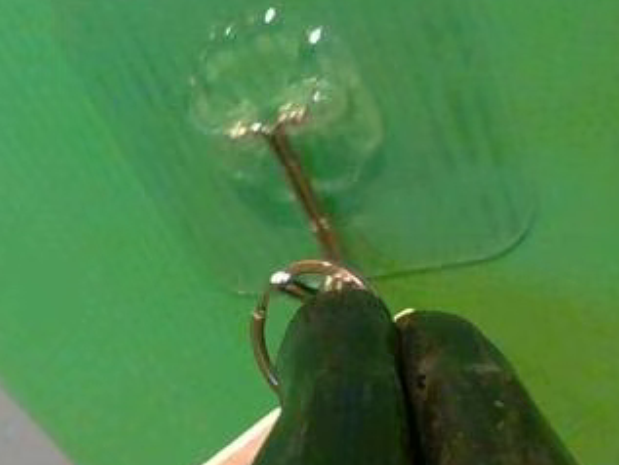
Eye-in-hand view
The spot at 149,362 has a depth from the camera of 16.5cm.
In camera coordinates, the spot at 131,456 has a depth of 19.1cm.
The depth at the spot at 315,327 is 9.4cm.
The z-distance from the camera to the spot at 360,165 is 11.2cm.
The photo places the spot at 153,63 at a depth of 11.7cm.
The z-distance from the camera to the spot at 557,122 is 10.0cm.
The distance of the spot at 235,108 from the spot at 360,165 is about 2.0cm.
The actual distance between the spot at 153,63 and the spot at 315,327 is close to 4.9cm.
